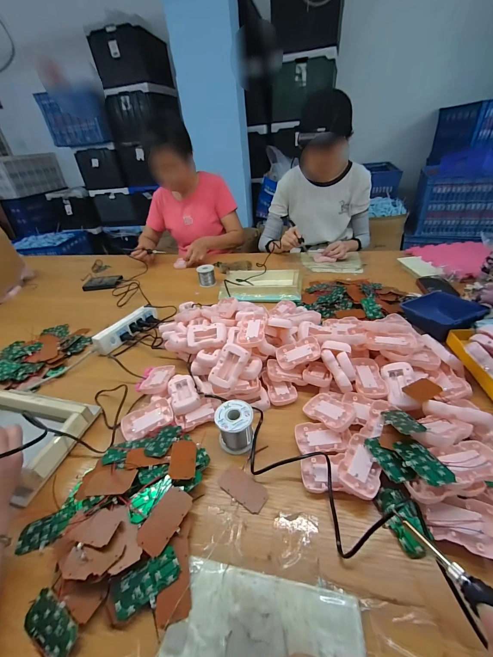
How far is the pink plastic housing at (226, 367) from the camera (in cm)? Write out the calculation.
Endpoints: (239, 346), (217, 387)
Real span ≈ 8.9 cm
Span in the image = √((239 - 217)² + (387 - 346)²) = 47 px
Focal length ≈ 270 px
Distance = focal length × real span / span in the image = 270 × 8.9 / 47 = 51.1 cm
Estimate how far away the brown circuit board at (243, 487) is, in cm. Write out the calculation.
Endpoints: (223, 472), (264, 505)
Real span ≈ 7.9 cm
Span in the image = √((264 - 223)² + (505 - 472)²) = 53 px
Distance = focal length × real span / span in the image = 270 × 7.9 / 53 = 40.2 cm
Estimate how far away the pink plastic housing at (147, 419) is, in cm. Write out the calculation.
Endpoints: (121, 432), (171, 407)
Real span ≈ 10.3 cm
Span in the image = √((171 - 121)² + (432 - 407)²) = 56 px
Distance = focal length × real span / span in the image = 270 × 10.3 / 56 = 49.7 cm
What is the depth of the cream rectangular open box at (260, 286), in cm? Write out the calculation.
Endpoints: (220, 288), (301, 287)
Real span ≈ 27.1 cm
Span in the image = √((301 - 220)² + (288 - 287)²) = 81 px
Distance = focal length × real span / span in the image = 270 × 27.1 / 81 = 90.3 cm
